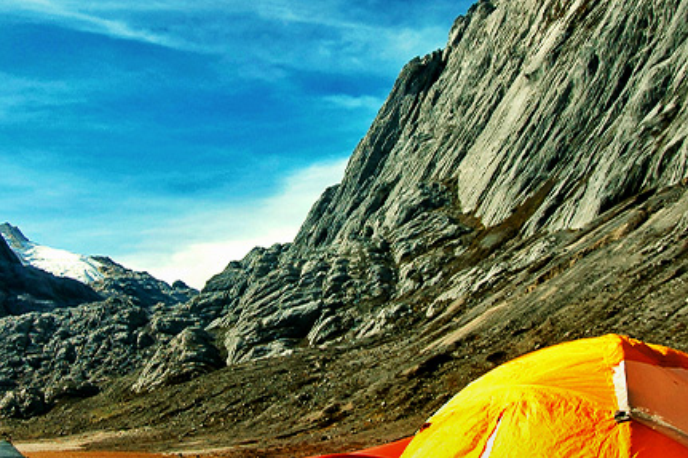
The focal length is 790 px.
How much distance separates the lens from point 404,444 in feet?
56.0

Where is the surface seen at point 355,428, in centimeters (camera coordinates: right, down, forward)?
(88, 2001, 7964)

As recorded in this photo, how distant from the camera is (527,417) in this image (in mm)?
10021

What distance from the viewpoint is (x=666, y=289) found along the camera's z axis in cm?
7166

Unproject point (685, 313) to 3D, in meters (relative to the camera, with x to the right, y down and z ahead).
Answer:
(26.91, 6.73, 65.37)

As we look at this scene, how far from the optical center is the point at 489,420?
10.4 metres

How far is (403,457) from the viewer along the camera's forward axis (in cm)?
1126

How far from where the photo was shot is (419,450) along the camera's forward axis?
11000 mm

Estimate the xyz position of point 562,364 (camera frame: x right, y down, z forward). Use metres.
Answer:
(2.87, 1.81, 10.81)

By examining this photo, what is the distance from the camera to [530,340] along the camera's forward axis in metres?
79.2

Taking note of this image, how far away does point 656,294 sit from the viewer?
72.0 m

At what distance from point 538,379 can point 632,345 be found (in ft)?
4.85

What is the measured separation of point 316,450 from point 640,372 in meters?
61.7

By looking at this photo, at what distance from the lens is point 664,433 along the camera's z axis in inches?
371
